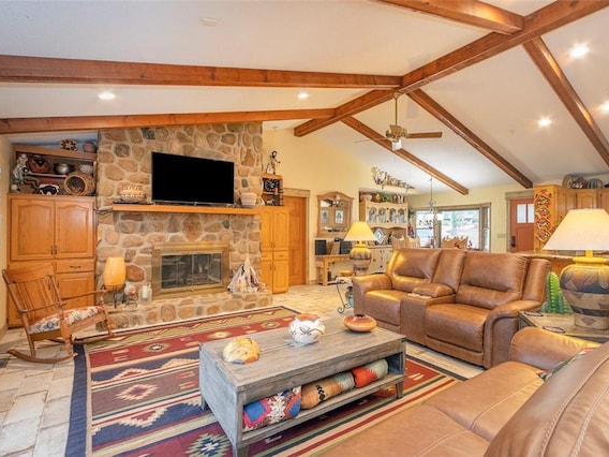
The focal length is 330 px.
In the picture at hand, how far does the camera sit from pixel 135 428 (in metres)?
2.05

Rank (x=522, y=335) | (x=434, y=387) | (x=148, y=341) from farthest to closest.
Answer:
(x=148, y=341), (x=434, y=387), (x=522, y=335)

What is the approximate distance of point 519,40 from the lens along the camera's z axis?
3.46 metres

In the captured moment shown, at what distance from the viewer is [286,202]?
7.20m

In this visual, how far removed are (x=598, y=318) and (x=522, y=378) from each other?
37.5 inches

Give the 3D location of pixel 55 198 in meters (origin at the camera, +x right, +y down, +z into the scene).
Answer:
(-3.18, -0.38, 4.16)

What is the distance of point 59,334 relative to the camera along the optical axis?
309 cm

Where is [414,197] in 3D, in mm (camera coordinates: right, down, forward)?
(3282, -916, 9862)

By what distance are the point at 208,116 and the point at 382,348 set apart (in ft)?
12.5

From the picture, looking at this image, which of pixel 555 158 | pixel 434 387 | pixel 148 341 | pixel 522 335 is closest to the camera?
pixel 522 335

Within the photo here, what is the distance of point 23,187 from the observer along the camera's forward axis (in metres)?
4.16

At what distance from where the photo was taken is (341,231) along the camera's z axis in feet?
25.9

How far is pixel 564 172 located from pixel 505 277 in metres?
4.88

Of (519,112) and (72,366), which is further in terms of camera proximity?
(519,112)

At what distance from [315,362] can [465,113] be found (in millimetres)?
5193

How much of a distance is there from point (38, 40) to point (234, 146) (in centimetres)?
331

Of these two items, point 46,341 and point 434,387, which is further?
point 46,341

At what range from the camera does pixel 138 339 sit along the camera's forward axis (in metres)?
3.69

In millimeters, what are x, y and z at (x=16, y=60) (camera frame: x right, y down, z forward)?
(-2087, -1216, 2359)

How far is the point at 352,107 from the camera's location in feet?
18.7

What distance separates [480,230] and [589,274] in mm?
6955

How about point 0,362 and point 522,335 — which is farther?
point 0,362

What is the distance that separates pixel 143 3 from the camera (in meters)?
1.96
